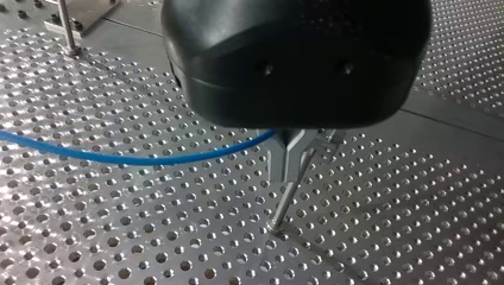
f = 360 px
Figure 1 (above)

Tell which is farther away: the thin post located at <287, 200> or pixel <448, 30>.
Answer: pixel <448, 30>
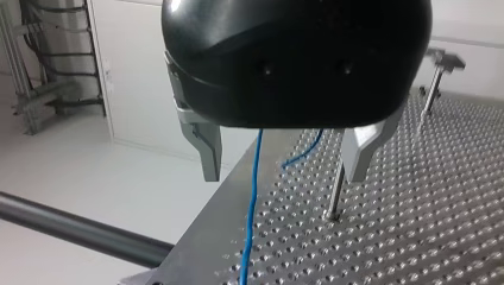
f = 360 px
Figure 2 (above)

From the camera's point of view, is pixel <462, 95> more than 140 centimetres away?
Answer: no
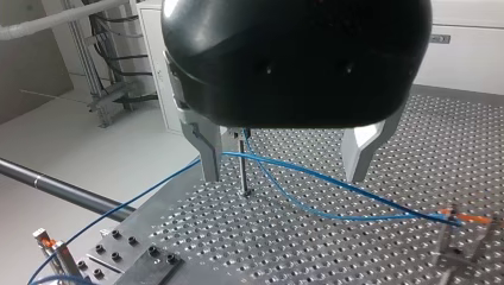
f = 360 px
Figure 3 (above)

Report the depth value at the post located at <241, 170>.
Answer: ~54.1 centimetres
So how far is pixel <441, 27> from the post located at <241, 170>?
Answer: ~97.4 centimetres
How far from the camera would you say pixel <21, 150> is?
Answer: ~208.3 centimetres
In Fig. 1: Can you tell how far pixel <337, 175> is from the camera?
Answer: ~37.4 centimetres
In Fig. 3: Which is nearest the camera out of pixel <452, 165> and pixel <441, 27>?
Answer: pixel <452, 165>
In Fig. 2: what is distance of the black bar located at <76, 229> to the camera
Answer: ~39.1 centimetres
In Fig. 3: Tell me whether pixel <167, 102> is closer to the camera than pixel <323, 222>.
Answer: no
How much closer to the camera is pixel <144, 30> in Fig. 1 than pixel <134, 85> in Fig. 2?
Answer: 112.7 centimetres
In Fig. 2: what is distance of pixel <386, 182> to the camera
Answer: ~45.6 centimetres
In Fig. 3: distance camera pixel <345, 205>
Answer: ~53.2 centimetres
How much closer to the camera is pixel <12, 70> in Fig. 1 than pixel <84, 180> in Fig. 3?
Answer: 143.3 centimetres
